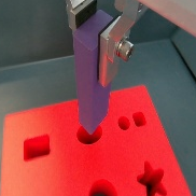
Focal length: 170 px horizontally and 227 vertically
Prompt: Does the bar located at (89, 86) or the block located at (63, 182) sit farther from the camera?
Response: the block

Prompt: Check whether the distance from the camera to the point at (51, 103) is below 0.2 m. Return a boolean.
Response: false

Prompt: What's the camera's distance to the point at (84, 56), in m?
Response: 0.129 m

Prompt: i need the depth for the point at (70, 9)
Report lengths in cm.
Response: 12.4 cm

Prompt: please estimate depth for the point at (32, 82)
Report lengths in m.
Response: 0.338 m

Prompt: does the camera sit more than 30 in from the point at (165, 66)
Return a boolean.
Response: false

